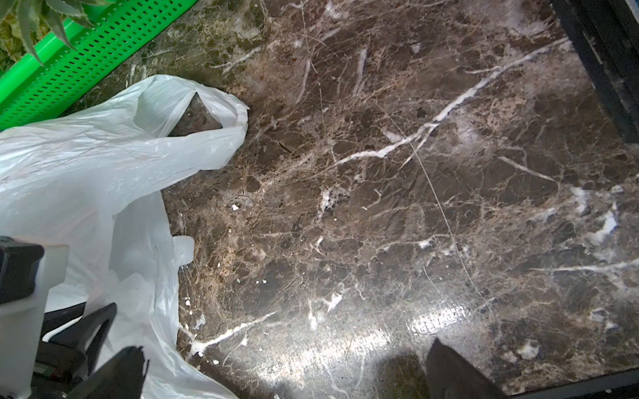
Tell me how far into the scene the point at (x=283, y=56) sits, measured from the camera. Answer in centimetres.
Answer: 28.8 cm
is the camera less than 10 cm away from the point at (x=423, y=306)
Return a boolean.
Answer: False
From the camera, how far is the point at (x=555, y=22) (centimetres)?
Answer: 25.7 cm
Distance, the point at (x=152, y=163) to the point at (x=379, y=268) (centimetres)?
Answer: 23.2 cm
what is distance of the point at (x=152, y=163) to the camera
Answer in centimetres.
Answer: 25.0 cm
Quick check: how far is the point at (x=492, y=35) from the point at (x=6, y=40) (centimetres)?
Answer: 46.3 cm
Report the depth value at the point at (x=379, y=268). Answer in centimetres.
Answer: 27.2 cm
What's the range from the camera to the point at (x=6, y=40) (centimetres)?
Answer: 24.8 cm
